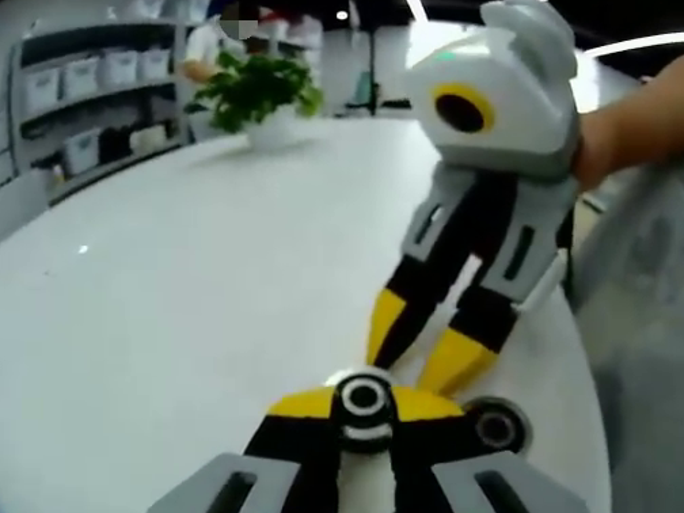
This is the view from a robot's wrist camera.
The point at x=391, y=208 sits 36.3 centimeters from the camera.
The straight-line distance between the point at x=376, y=348 and the point at x=573, y=296 is 20.7 centimeters.
In this image, the depth of the point at x=376, y=348 is roughly 14.5 centimeters.
The z-distance from the camera to the point at x=156, y=196 is 47.1 centimeters.
